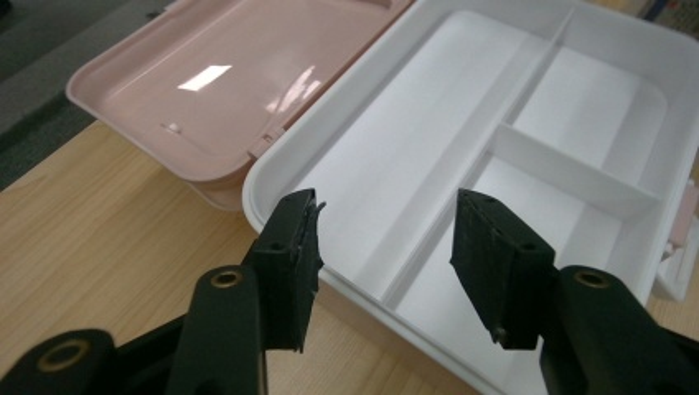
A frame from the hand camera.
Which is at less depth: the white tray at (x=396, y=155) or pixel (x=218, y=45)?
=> The white tray at (x=396, y=155) is closest.
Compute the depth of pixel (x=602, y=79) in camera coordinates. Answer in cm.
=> Roughly 22.8 centimeters.
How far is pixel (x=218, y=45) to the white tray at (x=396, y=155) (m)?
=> approx 0.166 meters
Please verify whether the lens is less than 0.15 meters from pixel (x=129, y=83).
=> no
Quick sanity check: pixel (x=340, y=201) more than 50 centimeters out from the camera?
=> no
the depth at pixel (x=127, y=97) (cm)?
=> Pixel (x=127, y=97) sits about 24.1 centimeters away.
